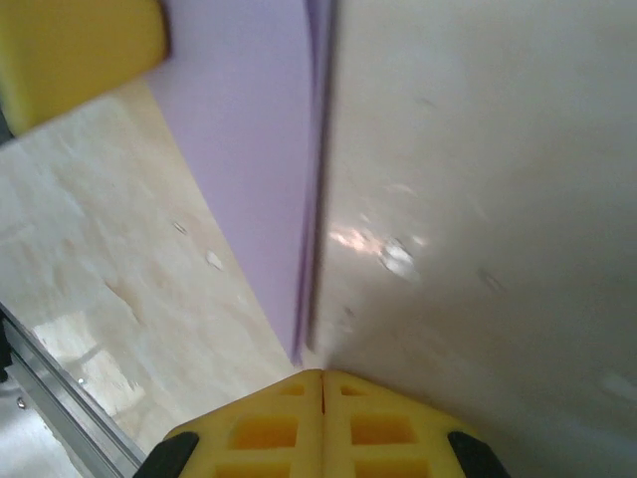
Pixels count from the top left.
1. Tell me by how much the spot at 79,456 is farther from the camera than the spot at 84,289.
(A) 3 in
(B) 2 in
(A)
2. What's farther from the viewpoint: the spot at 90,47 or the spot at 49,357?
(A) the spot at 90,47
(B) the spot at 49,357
(B)
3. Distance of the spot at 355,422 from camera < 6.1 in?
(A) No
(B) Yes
(B)
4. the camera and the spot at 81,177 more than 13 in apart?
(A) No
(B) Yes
(A)
